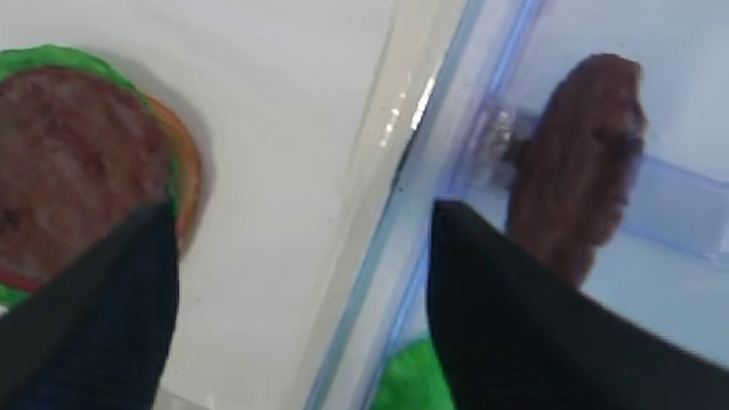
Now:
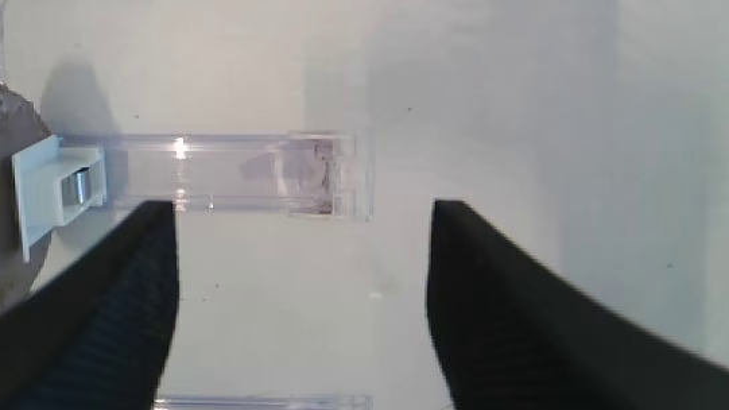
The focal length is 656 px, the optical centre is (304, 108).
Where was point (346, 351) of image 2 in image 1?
out of view
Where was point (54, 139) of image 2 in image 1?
hidden
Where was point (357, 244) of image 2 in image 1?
out of view
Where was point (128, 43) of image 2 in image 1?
[683, 61]
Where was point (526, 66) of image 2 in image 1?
out of view
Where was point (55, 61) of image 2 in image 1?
[596, 53]
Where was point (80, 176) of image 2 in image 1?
hidden
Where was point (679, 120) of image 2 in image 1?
out of view
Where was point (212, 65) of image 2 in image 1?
out of view
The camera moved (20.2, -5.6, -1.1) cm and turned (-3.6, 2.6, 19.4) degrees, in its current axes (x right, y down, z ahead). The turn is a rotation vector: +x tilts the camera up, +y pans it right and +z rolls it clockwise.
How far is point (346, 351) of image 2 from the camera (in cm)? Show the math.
Match in image 1: out of view, so can't triangulate
Depth by eye ≈ 30.4 cm
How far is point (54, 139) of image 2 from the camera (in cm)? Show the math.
Match in image 1: hidden, so can't triangulate
Depth by eye ≈ 28.4 cm
